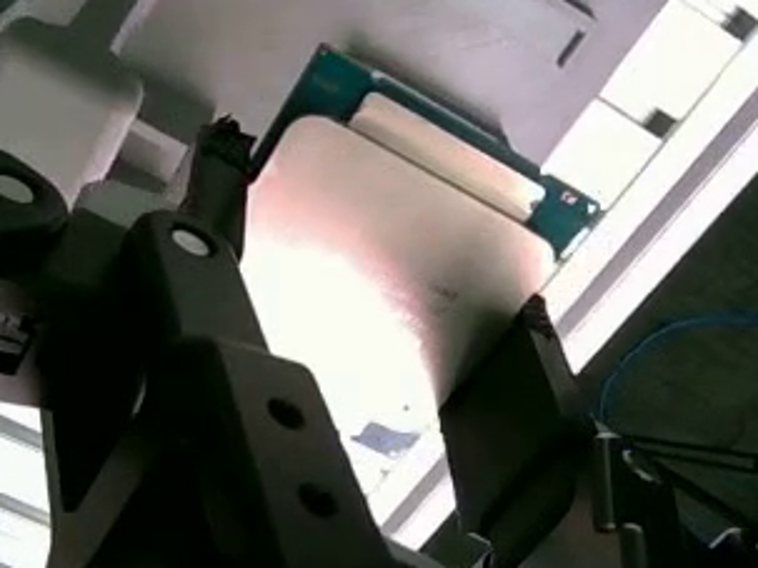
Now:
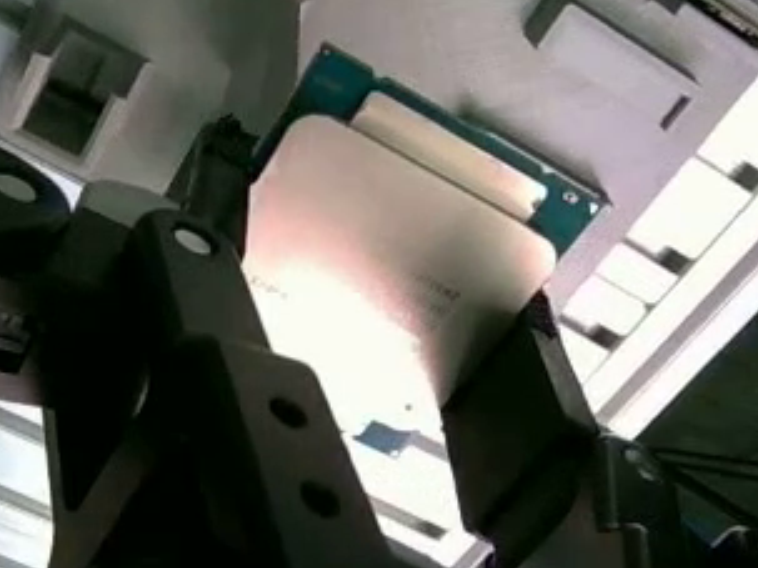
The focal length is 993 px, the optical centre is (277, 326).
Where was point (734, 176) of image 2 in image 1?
[645, 123]
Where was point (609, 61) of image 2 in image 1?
out of view
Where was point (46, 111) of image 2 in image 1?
out of view
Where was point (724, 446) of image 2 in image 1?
[701, 436]
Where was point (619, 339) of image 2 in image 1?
hidden
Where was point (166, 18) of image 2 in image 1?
out of view
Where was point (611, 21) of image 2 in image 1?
out of view
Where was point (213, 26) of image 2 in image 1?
out of view
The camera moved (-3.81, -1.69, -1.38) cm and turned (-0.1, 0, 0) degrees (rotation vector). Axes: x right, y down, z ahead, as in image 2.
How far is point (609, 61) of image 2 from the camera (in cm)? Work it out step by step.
Match in image 1: out of view, so can't triangulate
Estimated depth ~ 31.4 cm
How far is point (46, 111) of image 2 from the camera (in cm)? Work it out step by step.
Match in image 1: out of view, so can't triangulate
Estimated depth ~ 31.2 cm
